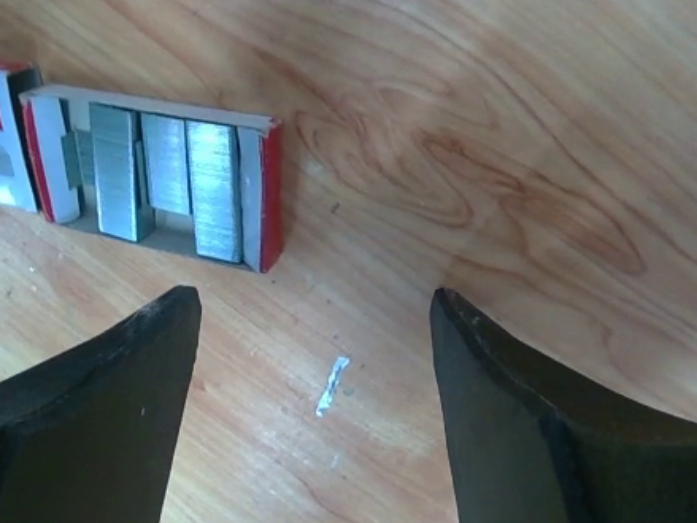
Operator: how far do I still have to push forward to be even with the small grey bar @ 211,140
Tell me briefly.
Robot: 0.027 metres.
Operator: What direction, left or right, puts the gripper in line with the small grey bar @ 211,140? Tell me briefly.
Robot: Left!
